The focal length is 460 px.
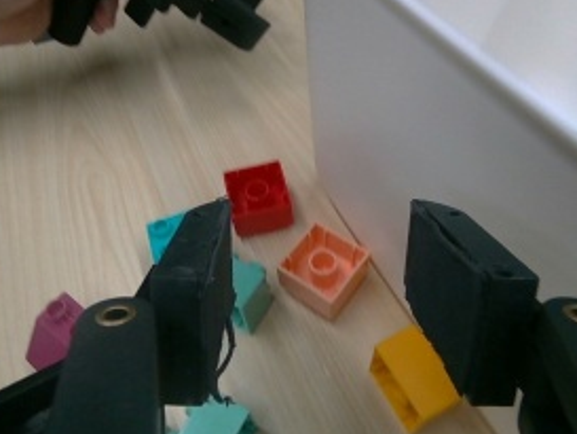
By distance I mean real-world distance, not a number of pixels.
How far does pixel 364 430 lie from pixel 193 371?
142mm

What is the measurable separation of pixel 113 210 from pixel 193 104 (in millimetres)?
97

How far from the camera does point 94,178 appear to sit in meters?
0.282

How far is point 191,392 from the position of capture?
75 millimetres

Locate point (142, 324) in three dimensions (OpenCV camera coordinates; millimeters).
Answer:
(-21, 15, 65)

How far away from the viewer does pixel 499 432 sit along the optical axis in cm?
17.6

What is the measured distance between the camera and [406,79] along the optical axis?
124 mm

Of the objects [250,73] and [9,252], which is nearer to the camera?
[9,252]

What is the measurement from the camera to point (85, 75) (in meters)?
0.344

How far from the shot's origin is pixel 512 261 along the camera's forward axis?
74 mm

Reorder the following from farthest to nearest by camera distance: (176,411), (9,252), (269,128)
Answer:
1. (269,128)
2. (9,252)
3. (176,411)

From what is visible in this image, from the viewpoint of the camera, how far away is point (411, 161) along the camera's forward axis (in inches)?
5.63

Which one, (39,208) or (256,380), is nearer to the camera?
(256,380)

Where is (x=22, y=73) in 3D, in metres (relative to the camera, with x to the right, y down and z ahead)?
(-0.209, -0.113, 0.351)

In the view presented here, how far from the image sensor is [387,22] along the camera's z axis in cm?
11.9

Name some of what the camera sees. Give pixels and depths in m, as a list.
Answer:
- bin wall (468, 132): 0.108 m
- yellow brick (413, 377): 0.173 m
- red brick (258, 197): 0.249 m
- orange brick (324, 269): 0.222 m

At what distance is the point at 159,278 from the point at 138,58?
0.328 m

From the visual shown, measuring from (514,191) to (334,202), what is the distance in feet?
0.470
